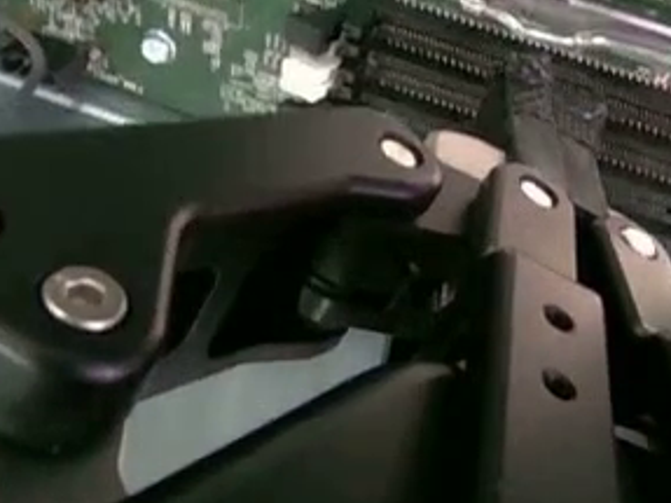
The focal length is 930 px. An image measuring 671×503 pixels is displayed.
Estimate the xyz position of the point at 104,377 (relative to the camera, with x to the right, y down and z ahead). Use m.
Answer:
(-0.017, 0.009, 0.071)

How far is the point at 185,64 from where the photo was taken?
0.689 ft

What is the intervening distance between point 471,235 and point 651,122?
0.259 feet

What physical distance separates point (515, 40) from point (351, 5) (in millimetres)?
32

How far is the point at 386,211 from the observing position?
108 mm

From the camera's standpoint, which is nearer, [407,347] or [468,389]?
[468,389]

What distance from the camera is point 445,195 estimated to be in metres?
0.118

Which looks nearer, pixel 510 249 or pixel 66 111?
pixel 510 249

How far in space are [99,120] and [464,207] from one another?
125mm

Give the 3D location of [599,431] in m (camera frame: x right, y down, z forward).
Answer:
(0.022, 0.015, 0.078)

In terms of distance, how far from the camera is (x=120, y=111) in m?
0.221

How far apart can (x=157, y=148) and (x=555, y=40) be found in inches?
3.91

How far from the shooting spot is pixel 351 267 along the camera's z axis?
4.26 inches

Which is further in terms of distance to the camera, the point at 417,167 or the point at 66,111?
the point at 66,111

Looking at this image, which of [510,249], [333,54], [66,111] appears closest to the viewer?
[510,249]

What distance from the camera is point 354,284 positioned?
0.359 ft

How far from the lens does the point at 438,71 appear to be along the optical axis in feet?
0.596

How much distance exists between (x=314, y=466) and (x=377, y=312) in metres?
0.040

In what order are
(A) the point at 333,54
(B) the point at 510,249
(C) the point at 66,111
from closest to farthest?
(B) the point at 510,249, (A) the point at 333,54, (C) the point at 66,111

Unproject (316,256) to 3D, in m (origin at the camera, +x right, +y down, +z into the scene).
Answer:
(-0.002, 0.000, 0.108)

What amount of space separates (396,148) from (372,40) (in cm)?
7.1

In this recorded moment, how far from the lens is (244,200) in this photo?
0.093 metres

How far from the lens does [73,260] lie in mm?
78
